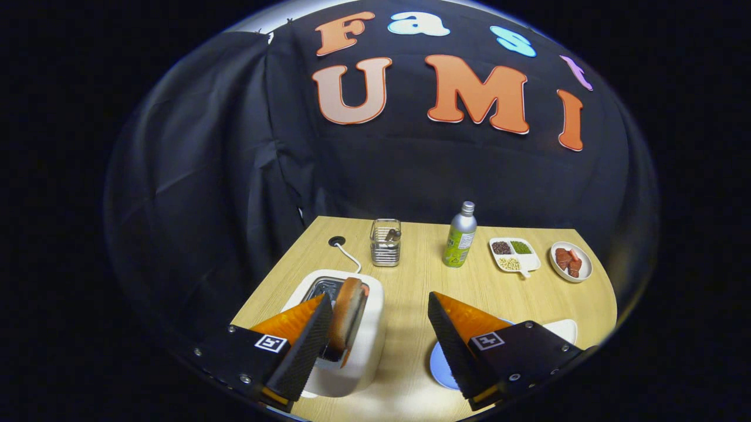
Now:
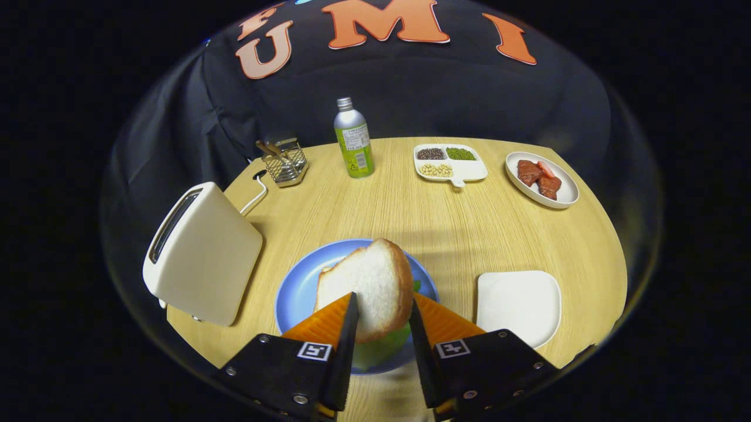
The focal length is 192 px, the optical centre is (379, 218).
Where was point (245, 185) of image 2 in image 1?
[322, 249]
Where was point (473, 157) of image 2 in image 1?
[529, 250]
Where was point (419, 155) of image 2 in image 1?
[493, 248]
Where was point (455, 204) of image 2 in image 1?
[523, 289]
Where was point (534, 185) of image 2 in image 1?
[566, 269]
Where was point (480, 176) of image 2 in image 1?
[537, 267]
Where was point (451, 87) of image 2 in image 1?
[515, 181]
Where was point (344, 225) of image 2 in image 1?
hidden
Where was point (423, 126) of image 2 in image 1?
[485, 213]
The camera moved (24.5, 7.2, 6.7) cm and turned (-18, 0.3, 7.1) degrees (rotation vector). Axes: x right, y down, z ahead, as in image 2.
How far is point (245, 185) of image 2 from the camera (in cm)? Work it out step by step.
Match in image 1: (322, 249)
Lens distortion: too large to triangulate
Estimated depth ≈ 48.5 cm
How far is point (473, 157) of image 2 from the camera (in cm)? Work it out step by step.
Match in image 1: (529, 250)
Lens distortion: too large to triangulate
Estimated depth ≈ 41.0 cm
